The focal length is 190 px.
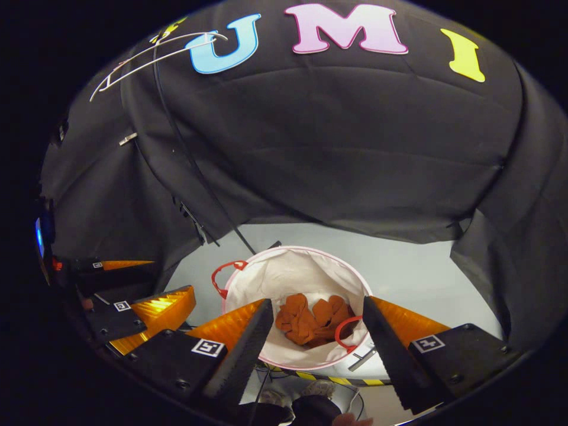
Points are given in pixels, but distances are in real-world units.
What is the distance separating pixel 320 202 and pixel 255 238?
605 millimetres

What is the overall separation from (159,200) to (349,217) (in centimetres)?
114.0

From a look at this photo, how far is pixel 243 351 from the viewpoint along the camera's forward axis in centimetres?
7.3

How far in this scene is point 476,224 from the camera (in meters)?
0.598

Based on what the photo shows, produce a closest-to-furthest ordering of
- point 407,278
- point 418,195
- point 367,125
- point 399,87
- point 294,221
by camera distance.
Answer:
point 399,87
point 367,125
point 418,195
point 407,278
point 294,221

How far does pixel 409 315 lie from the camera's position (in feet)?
0.296

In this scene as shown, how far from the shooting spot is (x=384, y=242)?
100.8 cm

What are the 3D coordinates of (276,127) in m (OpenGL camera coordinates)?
(-0.037, 0.328, -0.587)

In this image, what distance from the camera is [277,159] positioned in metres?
0.709

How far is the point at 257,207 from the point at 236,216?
0.611 feet

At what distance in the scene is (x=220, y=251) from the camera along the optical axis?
135.2cm

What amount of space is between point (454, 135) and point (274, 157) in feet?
2.211

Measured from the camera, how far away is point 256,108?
53.8cm

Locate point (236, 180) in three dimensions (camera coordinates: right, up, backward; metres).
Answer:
(-0.244, 0.186, -0.927)

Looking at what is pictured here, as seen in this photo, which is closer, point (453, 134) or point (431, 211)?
point (453, 134)

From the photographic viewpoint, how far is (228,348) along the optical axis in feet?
0.240

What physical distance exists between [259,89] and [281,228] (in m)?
0.976

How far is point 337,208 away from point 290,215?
41.1 centimetres

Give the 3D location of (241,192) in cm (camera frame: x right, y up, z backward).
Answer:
(-23.5, 12.6, -102.2)

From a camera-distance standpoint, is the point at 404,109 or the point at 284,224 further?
the point at 284,224

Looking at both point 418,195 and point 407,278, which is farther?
point 407,278

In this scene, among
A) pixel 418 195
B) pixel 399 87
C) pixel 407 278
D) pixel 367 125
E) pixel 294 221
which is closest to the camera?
pixel 399 87

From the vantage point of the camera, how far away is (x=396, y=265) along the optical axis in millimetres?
894
